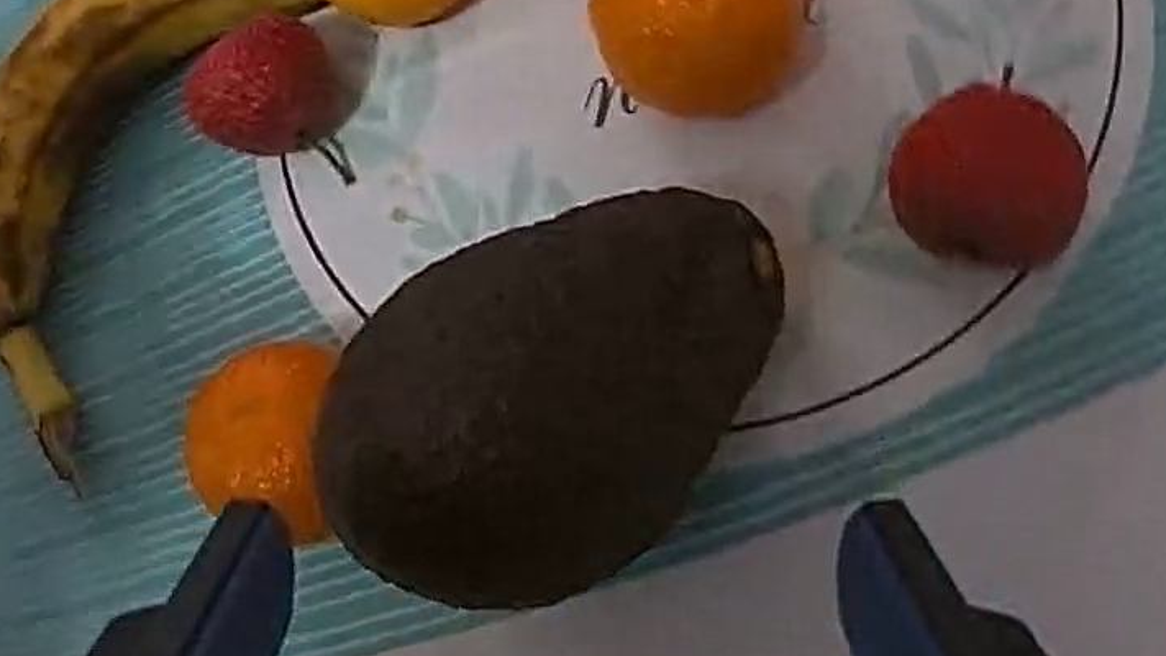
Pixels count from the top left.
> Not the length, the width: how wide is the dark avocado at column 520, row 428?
5.3 centimeters
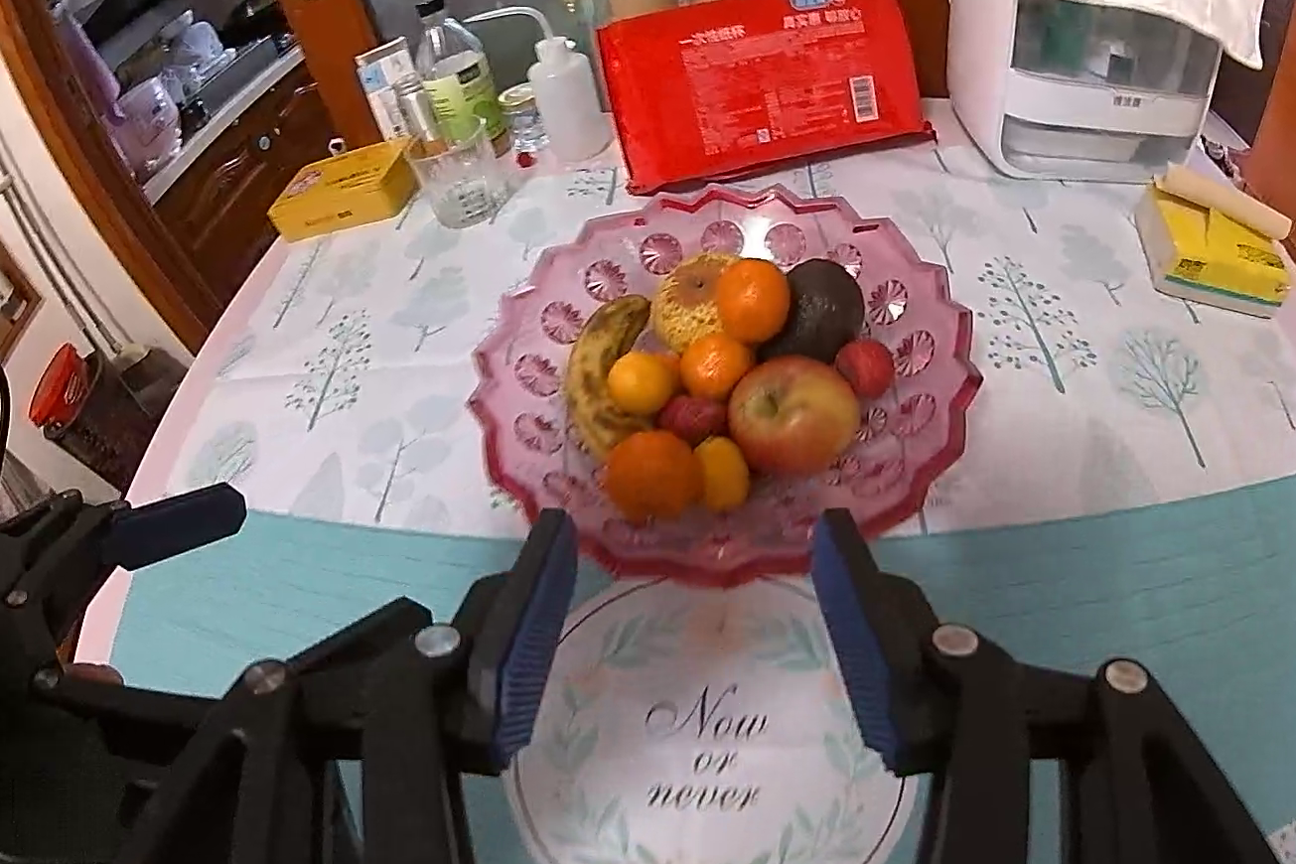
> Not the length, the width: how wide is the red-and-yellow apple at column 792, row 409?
6.7 centimeters
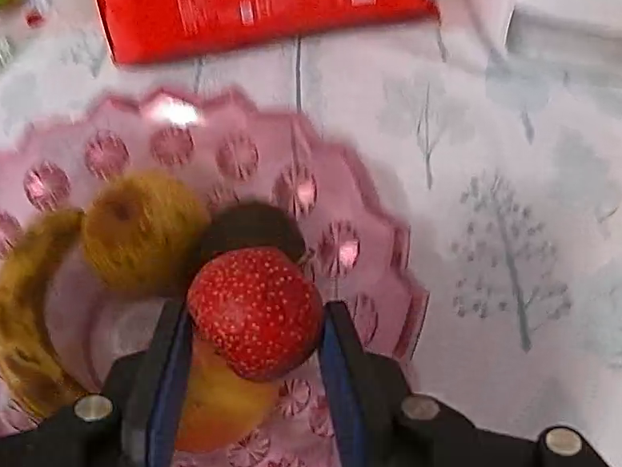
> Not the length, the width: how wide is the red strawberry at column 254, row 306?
3.2 centimeters
